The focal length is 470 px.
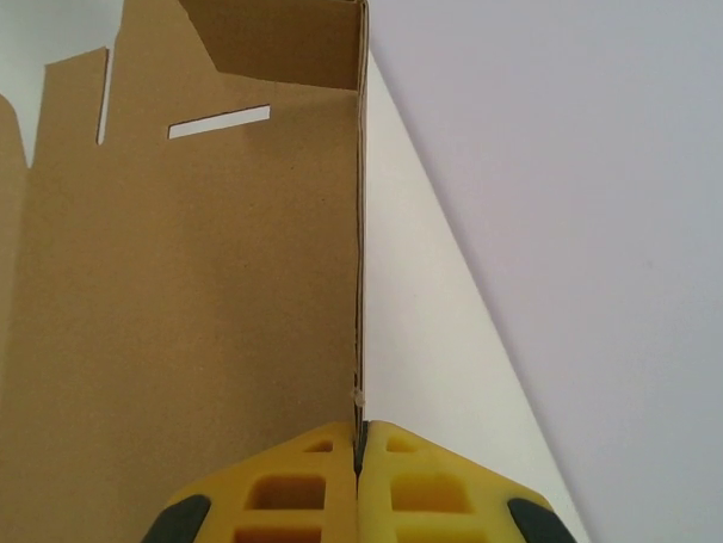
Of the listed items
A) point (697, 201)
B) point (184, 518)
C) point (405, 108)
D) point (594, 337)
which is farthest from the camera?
point (405, 108)

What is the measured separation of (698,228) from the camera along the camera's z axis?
0.382 metres

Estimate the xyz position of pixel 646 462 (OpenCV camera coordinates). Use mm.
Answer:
(282, 189, 456)

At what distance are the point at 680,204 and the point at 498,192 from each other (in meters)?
0.168

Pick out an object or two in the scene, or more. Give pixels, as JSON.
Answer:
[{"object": "box", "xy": [179, 324]}]

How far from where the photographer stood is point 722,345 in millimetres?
390

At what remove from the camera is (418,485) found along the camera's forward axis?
0.072 meters

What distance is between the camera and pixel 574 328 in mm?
473

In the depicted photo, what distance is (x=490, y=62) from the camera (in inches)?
18.72

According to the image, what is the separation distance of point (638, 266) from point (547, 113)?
16.6cm

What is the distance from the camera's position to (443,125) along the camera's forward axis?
531 millimetres

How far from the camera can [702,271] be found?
1.269 ft

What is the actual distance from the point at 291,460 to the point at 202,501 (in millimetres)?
16

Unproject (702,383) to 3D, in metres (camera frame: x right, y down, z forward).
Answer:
(0.301, 0.099, 0.407)

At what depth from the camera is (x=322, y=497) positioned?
7.0 centimetres

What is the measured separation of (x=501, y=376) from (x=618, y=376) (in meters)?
0.112

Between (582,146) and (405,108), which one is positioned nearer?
(582,146)
